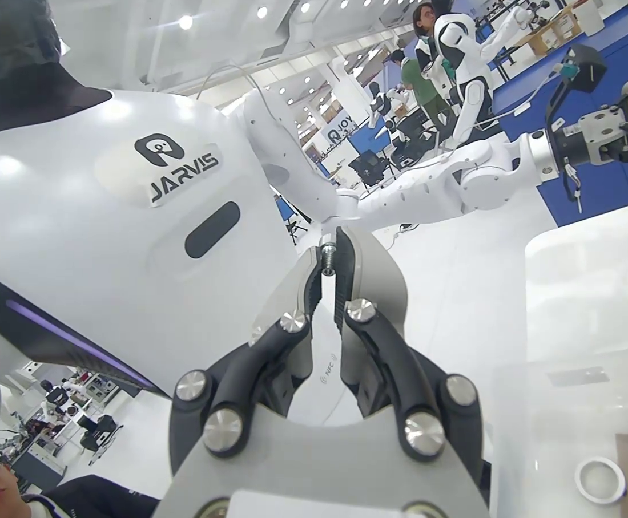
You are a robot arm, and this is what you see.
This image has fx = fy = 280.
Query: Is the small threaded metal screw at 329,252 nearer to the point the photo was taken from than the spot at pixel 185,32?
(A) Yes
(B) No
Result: (A)
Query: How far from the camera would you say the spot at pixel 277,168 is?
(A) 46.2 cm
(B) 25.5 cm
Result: (A)
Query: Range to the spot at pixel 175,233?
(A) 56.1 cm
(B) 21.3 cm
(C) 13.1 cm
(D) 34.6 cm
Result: (B)
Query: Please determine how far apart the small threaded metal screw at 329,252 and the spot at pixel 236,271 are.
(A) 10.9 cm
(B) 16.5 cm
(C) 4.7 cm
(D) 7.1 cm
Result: (B)
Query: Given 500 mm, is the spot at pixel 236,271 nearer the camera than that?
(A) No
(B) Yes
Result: (B)
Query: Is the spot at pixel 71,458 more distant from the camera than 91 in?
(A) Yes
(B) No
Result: (A)
